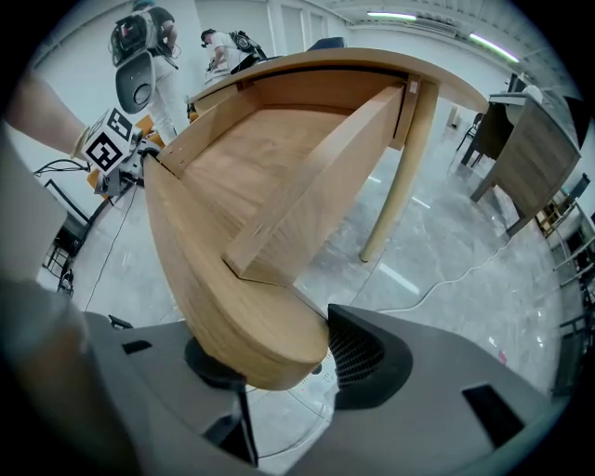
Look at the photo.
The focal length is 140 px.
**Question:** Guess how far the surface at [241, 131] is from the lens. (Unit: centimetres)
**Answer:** 24 centimetres

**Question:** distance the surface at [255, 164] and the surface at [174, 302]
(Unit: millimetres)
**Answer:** 553 millimetres

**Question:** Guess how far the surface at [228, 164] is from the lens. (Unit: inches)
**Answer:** 8 inches

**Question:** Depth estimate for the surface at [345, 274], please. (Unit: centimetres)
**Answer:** 39 centimetres

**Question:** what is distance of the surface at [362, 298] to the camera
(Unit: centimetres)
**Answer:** 35 centimetres

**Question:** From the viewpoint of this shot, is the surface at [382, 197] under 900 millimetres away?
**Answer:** Yes

